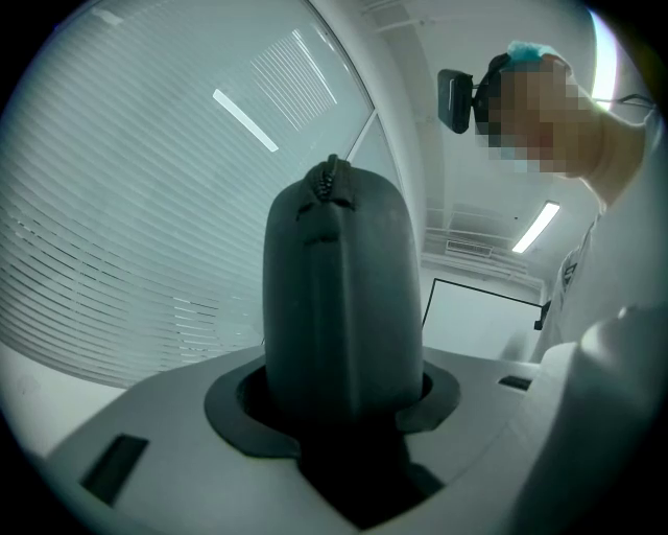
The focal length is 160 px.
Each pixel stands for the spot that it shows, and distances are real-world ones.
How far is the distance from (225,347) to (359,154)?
3.423 ft

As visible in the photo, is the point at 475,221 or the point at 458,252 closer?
the point at 475,221

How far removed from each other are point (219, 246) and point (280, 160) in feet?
1.04

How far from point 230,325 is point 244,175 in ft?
1.45

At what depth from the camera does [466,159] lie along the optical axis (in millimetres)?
1509

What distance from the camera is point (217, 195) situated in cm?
32.6

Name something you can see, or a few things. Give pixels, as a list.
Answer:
- zipper (328, 180)
- glasses case (343, 298)

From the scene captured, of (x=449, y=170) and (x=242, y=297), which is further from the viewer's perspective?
(x=449, y=170)

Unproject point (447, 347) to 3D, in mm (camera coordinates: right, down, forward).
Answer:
(994, 714, 1116)

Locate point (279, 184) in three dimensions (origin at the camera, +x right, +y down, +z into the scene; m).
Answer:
(-0.171, -0.258, 0.453)

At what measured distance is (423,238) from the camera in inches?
126.28

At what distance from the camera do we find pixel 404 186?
1423 millimetres

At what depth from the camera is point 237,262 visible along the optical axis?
0.41 metres

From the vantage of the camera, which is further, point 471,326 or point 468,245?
point 468,245

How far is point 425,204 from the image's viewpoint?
2.70 metres

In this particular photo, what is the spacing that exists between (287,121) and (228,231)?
1.331 feet

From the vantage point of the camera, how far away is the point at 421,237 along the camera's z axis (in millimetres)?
2988

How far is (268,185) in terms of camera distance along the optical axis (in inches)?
16.78
